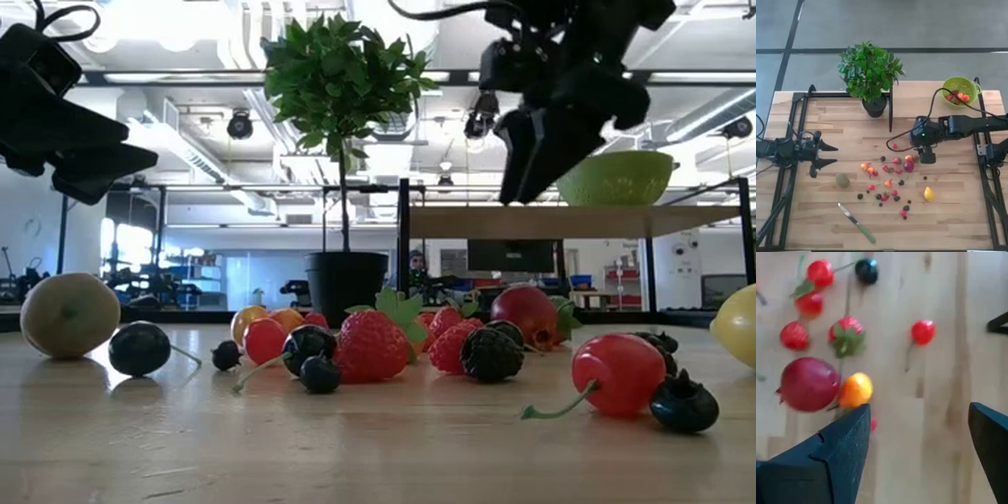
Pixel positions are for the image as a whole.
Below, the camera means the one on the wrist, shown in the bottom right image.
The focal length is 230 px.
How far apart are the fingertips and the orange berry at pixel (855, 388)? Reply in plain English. From the fingertips, the distance to the orange berry at pixel (855, 388) comes to 10.4 cm.
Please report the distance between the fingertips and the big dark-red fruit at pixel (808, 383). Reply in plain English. The big dark-red fruit at pixel (808, 383) is located 11.1 cm from the end effector's fingertips.
